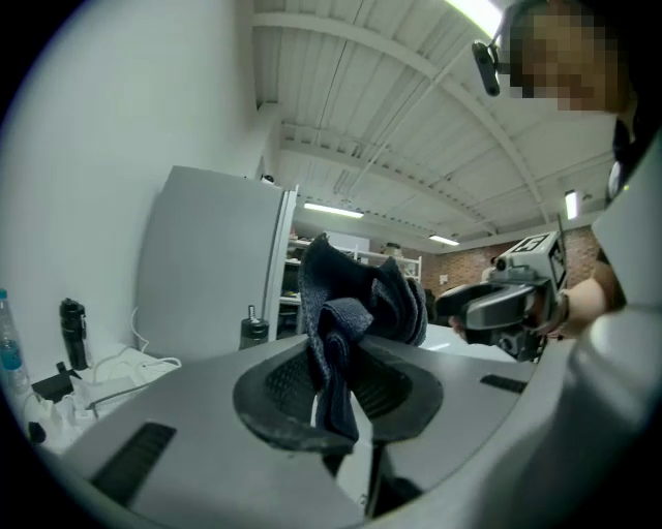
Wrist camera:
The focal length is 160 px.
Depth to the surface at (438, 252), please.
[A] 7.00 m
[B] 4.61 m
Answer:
[B]
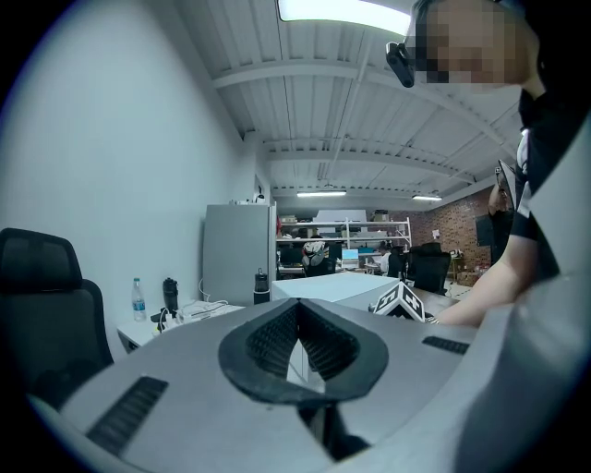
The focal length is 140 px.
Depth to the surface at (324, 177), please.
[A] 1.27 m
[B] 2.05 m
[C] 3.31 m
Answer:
[C]
